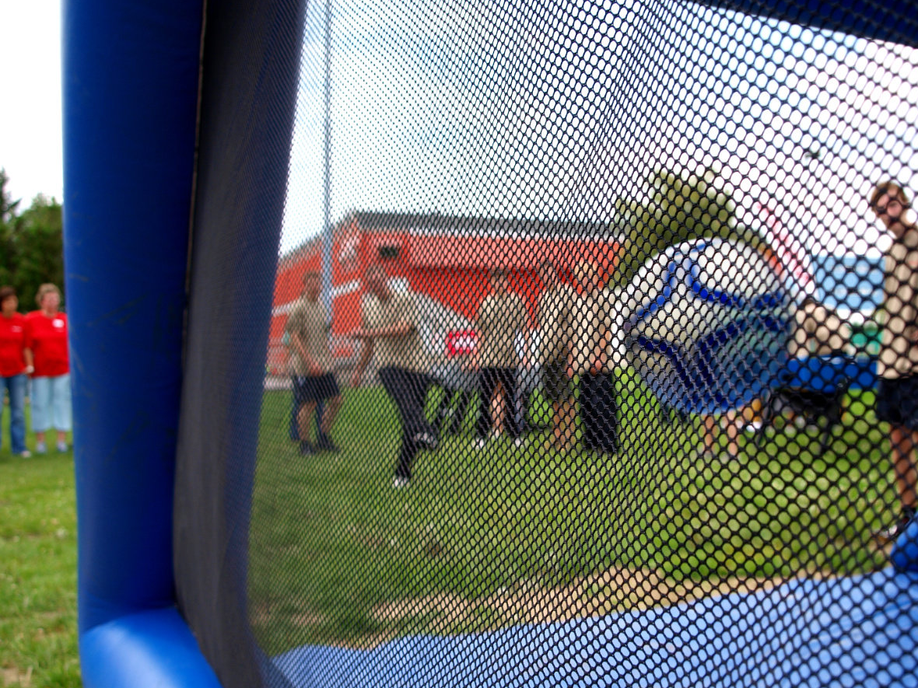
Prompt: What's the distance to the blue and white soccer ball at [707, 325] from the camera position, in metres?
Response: 1.298 metres

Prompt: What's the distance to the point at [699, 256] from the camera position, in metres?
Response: 1.303 metres

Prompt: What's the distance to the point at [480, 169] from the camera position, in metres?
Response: 1.681 metres

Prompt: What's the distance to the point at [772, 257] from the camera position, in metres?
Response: 1.216 metres

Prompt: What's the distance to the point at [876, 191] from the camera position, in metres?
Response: 1.110 metres

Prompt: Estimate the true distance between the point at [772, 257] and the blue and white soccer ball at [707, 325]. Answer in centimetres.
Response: 13.0 centimetres

